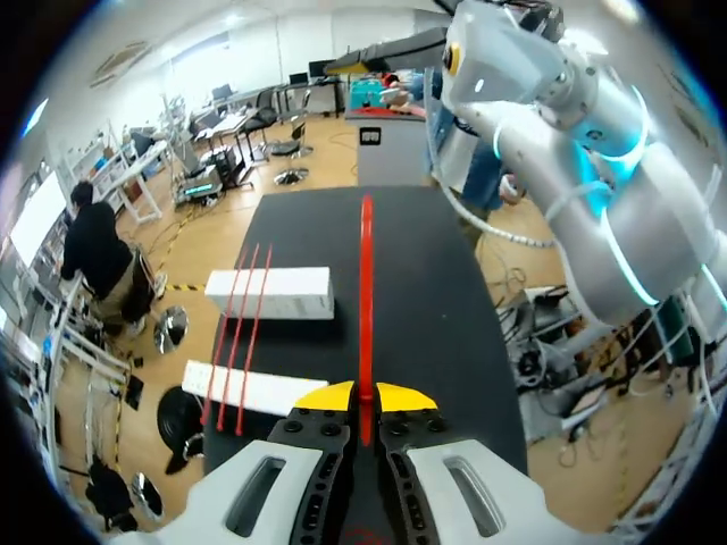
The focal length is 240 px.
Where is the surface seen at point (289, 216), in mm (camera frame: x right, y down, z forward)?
(-262, -212, 742)

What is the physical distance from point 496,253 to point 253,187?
2.475m

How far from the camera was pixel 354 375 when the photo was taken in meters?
0.454

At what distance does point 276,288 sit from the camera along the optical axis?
1.450 feet

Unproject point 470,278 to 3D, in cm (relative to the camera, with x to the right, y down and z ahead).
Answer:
(27.2, -0.6, 60.3)

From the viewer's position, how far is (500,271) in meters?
1.598

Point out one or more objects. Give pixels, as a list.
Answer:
- red strap (367, 284)

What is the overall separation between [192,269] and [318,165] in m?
1.799

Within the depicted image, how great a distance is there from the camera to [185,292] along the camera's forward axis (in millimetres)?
1454

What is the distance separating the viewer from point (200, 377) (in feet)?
1.067

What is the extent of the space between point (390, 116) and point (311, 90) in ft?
10.704

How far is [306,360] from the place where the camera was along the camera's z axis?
18.46 inches

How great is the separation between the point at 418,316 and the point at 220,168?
2725 millimetres

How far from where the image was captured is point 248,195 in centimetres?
219.0

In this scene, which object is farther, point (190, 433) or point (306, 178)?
point (306, 178)

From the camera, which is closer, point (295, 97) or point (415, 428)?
point (415, 428)

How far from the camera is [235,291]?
43.6 centimetres

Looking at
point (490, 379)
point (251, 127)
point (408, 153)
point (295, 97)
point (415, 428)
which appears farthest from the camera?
point (295, 97)
